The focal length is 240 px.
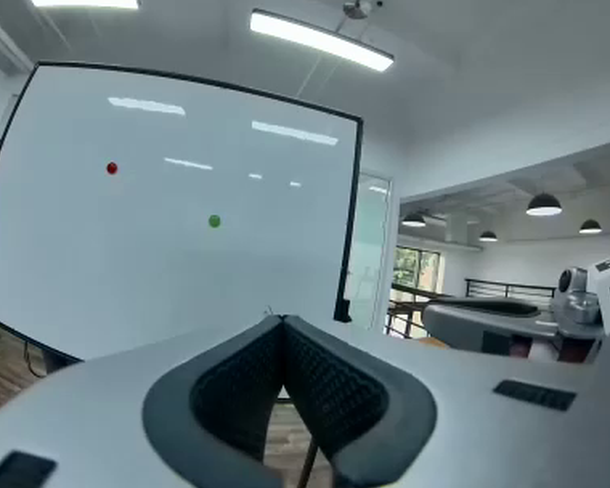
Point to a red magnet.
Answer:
[111,167]

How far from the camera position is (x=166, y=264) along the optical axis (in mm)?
559

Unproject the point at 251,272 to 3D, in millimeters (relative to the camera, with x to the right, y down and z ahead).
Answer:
(-137, 74, 619)

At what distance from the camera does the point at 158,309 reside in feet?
1.83

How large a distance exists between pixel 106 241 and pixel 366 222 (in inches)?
116.41

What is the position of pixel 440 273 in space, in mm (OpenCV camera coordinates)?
(2588, 635, 4424)

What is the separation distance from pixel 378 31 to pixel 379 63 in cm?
77.7

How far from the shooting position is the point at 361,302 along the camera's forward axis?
10.487ft

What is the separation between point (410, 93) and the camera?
2.67 meters

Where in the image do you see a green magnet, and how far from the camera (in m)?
(212, 220), 0.587 m

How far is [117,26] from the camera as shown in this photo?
164.0 cm

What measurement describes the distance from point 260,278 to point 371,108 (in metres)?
3.24

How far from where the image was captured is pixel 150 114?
0.52 meters

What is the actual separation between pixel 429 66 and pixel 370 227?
2145 millimetres

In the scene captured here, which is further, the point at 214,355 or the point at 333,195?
the point at 333,195

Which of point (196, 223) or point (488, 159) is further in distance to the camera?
point (488, 159)

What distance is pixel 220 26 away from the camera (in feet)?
6.07

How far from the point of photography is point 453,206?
3.74m

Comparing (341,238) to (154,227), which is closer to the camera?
(154,227)
